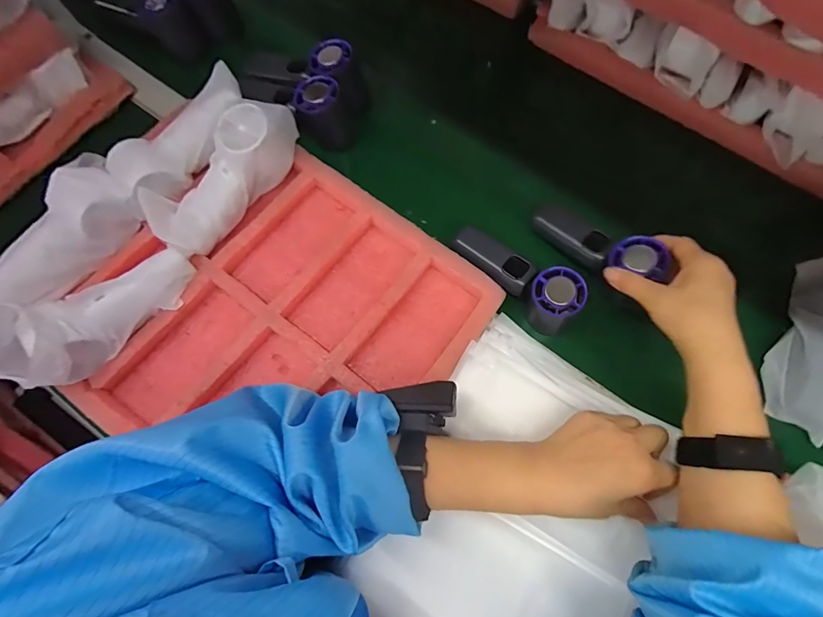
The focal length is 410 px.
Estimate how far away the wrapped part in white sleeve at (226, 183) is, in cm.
42.8
